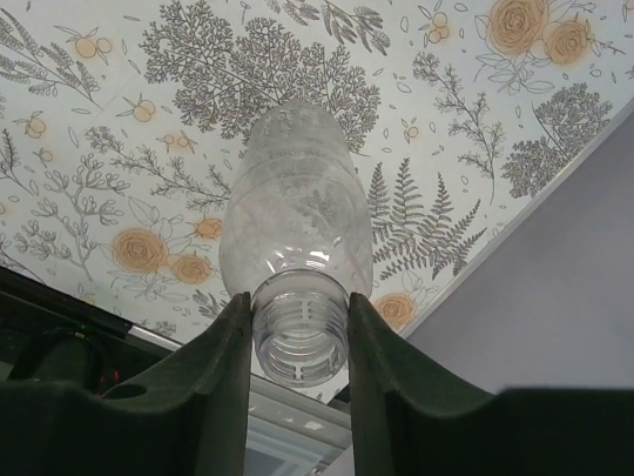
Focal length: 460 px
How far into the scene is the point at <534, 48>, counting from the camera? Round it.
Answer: about 31 cm
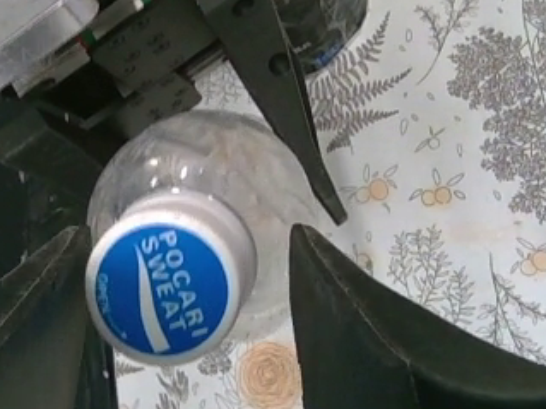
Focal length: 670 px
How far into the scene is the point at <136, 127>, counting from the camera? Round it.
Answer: about 27 cm
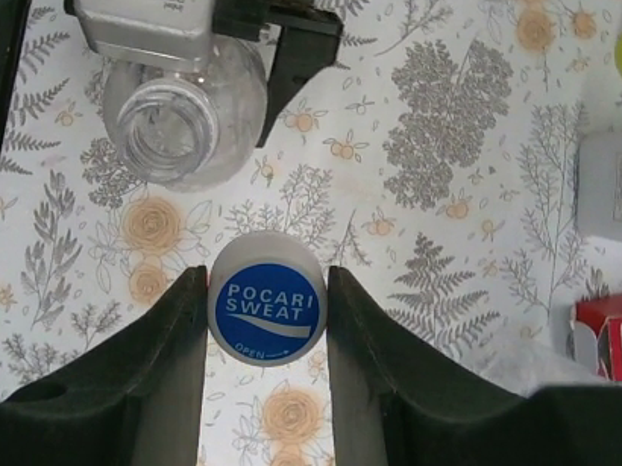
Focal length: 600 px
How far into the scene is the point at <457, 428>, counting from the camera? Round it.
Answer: about 5 cm
